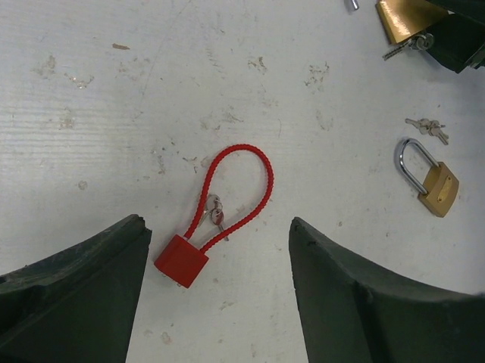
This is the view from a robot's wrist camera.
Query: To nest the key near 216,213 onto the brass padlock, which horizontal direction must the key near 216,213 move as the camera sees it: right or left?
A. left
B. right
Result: B
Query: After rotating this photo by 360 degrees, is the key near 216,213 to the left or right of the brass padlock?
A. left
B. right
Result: A
